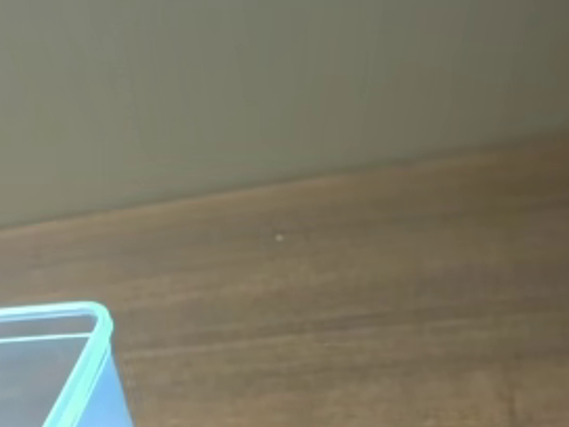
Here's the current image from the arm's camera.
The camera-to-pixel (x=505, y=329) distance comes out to 39.1 centimeters.
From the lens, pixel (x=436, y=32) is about 56.4 centimeters away.
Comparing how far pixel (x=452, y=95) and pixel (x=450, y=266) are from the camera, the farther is pixel (x=452, y=95).
